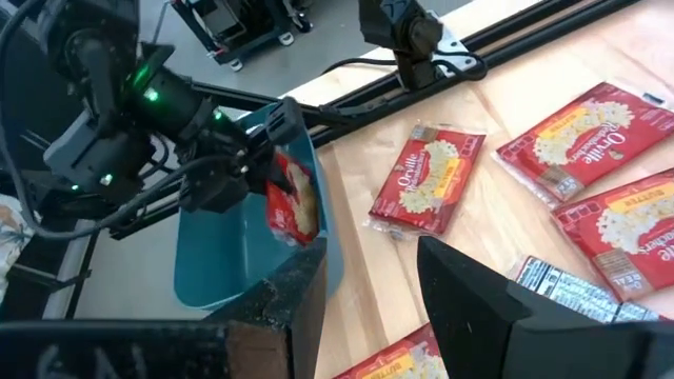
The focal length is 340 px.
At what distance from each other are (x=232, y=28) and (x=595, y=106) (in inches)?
100.34

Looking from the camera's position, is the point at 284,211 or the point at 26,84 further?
the point at 26,84

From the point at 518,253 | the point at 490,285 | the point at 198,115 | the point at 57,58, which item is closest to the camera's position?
the point at 490,285

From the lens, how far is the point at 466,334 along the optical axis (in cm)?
7.4

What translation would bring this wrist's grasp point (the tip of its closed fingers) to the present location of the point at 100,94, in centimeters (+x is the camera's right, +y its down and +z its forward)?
(-19.6, -9.5, 15.3)

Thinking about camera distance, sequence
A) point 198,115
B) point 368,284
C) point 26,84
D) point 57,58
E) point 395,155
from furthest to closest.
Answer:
point 26,84
point 395,155
point 368,284
point 198,115
point 57,58

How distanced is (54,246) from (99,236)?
22.9cm

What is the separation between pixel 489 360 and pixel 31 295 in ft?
8.140

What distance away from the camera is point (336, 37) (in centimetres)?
226.8

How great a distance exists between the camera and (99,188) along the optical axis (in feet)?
0.988

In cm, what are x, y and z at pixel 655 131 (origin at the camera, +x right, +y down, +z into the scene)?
(34.7, -6.7, 36.9)

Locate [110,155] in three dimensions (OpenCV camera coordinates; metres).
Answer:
(-0.201, -0.032, 0.297)

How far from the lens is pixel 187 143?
33.1 cm

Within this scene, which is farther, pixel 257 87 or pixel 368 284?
pixel 257 87

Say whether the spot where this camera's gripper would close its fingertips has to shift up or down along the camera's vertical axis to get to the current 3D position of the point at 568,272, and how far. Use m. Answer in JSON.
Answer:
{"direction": "down", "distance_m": 0.063}

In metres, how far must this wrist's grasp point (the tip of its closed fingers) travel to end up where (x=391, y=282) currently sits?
0.317

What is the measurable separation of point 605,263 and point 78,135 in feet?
1.619

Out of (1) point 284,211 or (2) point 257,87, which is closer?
(1) point 284,211

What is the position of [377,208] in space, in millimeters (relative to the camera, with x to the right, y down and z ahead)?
(51, 22, 451)

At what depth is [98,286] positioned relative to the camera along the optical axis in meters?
1.896

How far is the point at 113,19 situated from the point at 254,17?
99.88 inches

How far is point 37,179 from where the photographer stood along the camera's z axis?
1.649 feet

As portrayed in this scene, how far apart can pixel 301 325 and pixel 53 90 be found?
3.155 m

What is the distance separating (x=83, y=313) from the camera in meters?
1.828

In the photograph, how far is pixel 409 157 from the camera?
0.479 metres

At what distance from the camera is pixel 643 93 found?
1.341ft

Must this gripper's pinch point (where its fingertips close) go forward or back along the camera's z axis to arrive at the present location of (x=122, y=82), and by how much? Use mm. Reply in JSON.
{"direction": "forward", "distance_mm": 168}
